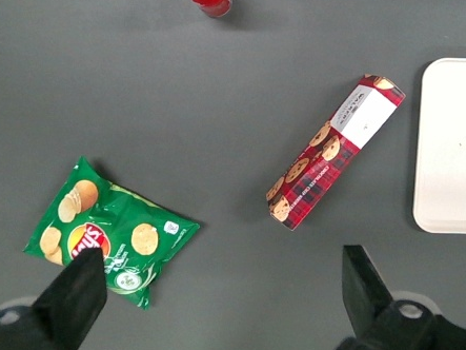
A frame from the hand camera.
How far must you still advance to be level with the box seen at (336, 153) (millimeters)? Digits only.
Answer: 361
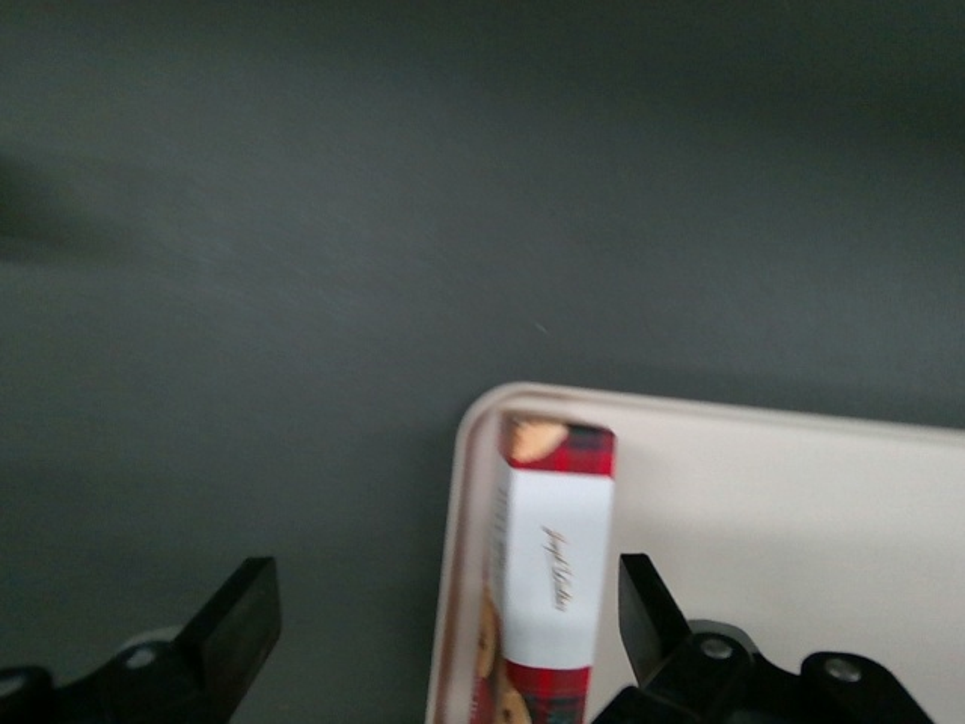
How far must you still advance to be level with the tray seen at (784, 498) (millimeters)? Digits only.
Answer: 126
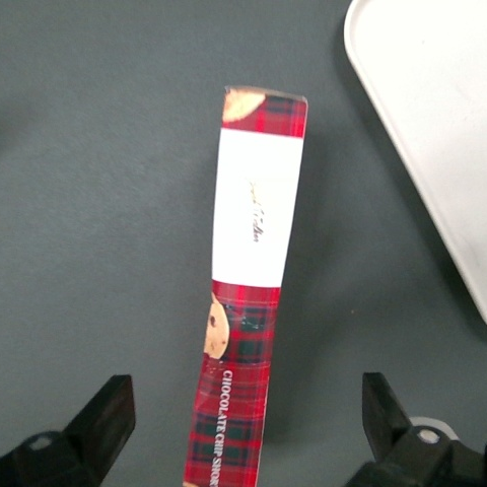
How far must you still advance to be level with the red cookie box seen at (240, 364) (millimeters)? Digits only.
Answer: 30
